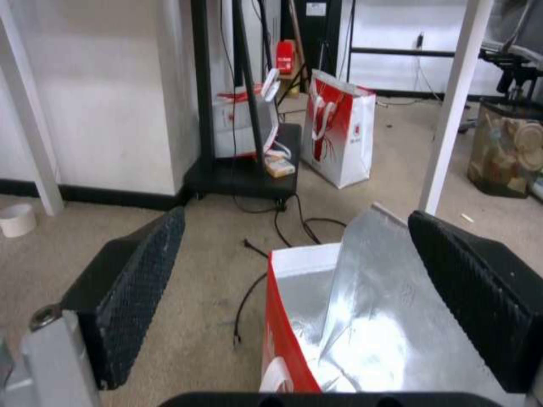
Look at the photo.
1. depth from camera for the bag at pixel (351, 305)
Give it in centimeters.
44.5 centimeters
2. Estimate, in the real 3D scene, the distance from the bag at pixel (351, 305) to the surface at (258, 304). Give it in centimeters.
28.0 centimeters
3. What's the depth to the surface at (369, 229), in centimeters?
39.8 centimeters
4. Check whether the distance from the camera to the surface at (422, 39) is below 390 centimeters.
yep
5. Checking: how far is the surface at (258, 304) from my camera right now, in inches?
26.2 inches
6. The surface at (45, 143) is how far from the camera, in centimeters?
92.9 centimeters
